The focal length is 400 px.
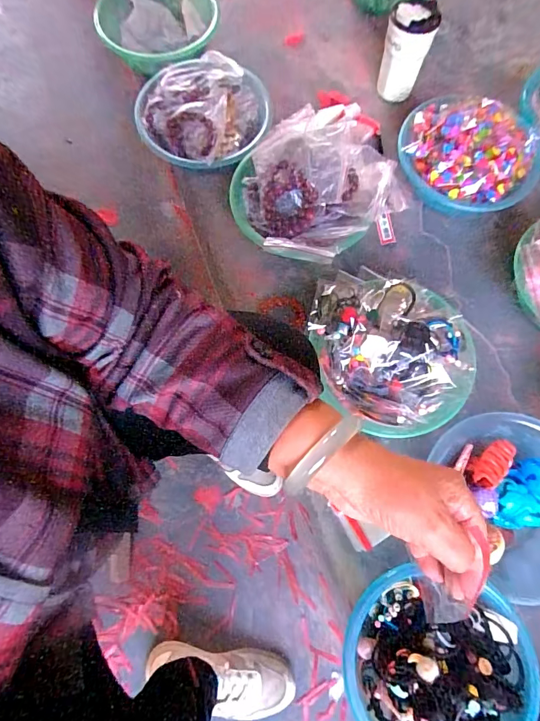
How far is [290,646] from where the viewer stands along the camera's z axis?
2.196ft

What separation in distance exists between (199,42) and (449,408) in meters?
0.834

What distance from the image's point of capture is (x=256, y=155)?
68.6 centimetres

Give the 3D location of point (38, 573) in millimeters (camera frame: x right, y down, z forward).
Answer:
(-134, 125, 225)

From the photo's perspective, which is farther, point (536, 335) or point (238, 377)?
point (536, 335)

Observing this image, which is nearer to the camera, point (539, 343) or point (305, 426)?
point (305, 426)

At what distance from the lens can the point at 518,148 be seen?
0.690 meters

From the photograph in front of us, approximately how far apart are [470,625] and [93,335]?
54.5 cm

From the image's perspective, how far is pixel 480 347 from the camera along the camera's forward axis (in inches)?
25.94

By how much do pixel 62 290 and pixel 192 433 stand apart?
0.138 m

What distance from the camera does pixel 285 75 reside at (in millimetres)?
998

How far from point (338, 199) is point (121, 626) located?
796 millimetres

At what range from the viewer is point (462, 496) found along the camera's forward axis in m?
0.261

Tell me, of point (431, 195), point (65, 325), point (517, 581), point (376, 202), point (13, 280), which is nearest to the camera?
point (13, 280)

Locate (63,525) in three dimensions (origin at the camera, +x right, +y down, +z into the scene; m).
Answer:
(-0.130, 0.105, 0.248)

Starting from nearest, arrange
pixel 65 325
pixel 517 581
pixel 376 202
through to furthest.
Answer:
1. pixel 65 325
2. pixel 517 581
3. pixel 376 202

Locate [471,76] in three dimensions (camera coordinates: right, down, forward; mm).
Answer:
(447, -621, 953)

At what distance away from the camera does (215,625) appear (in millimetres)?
680

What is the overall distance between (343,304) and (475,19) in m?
0.797

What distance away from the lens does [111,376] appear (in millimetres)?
314

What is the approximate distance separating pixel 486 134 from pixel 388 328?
38.8 cm

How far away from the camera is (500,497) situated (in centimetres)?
55.6

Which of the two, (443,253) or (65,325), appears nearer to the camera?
(65,325)
